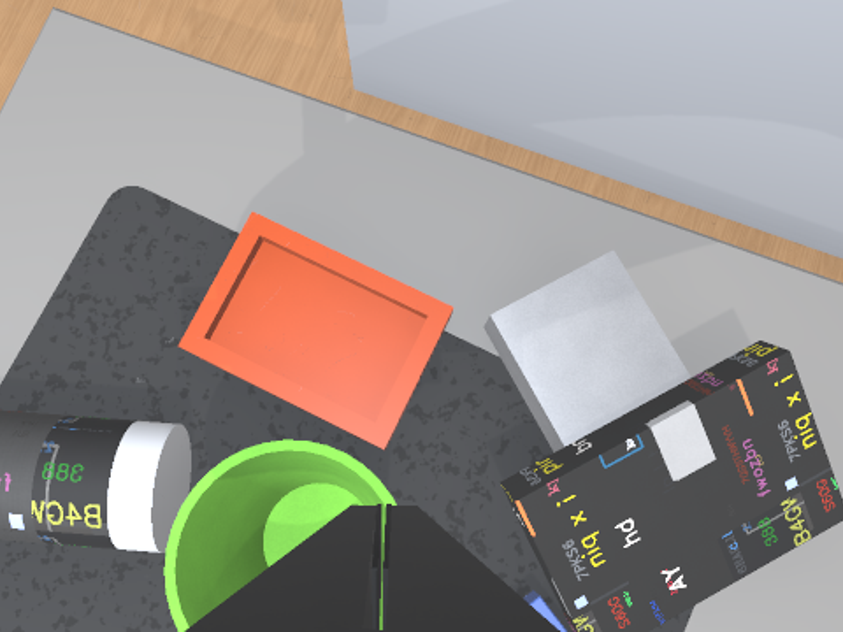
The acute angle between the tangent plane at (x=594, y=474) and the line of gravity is 65 degrees.
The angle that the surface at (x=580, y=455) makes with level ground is 64 degrees.
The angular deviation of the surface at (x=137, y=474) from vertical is 79 degrees.
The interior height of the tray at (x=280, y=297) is 8mm.
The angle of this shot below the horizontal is 79 degrees.
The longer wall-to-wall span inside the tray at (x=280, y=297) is 74mm.
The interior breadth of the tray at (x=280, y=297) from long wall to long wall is 46mm.
